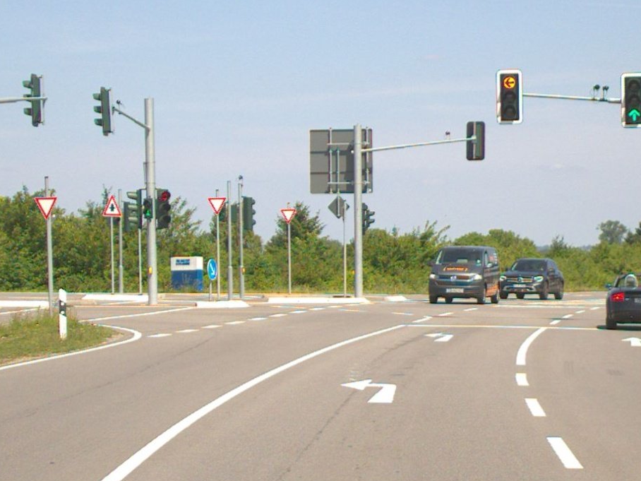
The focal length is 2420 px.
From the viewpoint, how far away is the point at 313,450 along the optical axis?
62.6 feet

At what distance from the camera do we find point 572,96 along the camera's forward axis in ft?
199

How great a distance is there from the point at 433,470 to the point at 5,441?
4206mm

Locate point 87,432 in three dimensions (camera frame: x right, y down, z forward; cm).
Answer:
(-200, 163, 2069)

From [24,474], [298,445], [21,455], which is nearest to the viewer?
[24,474]

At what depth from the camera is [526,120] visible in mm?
60575

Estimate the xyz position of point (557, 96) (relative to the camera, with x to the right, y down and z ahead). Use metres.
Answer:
(5.91, -3.57, 60.51)

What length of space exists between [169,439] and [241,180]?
51684 millimetres

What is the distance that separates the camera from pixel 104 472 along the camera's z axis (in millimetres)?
16913

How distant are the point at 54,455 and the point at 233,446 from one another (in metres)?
1.69

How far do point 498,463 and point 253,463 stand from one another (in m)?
1.82

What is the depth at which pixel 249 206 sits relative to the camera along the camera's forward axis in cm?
7132

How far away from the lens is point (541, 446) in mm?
19785

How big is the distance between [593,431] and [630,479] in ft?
15.7

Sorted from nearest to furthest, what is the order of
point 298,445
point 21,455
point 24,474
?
1. point 24,474
2. point 21,455
3. point 298,445

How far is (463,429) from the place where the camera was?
846 inches

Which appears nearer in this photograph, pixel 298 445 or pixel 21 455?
pixel 21 455

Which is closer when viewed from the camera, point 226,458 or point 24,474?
point 24,474

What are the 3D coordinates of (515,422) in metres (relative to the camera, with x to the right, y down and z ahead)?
(1.82, 1.69, 22.49)

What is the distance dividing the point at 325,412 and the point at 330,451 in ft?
15.1

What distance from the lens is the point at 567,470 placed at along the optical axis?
17.4 metres

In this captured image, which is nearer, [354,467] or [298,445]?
[354,467]

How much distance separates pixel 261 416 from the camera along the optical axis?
75.6 ft
